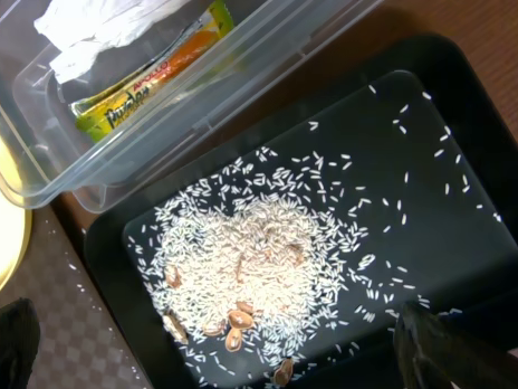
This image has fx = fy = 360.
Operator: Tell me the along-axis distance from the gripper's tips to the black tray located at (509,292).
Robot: 0.117m
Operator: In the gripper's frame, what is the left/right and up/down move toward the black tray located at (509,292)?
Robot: 0.193m right / 0.080m down
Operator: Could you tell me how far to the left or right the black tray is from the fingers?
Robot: 0.193m right
